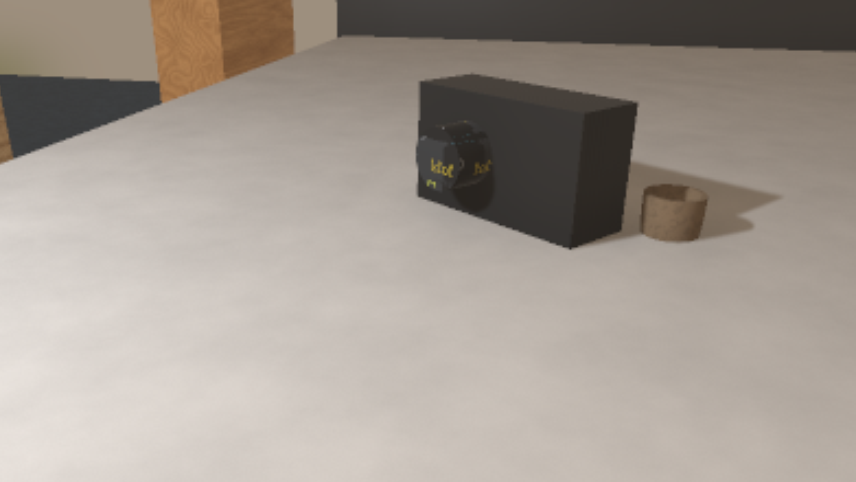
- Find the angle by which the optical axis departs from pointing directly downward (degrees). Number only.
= 70
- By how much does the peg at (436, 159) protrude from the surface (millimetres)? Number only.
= 29
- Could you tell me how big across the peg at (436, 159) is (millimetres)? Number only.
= 40
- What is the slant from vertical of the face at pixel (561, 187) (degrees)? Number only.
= 0
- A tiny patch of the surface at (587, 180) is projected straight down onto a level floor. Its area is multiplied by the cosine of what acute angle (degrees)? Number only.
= 90
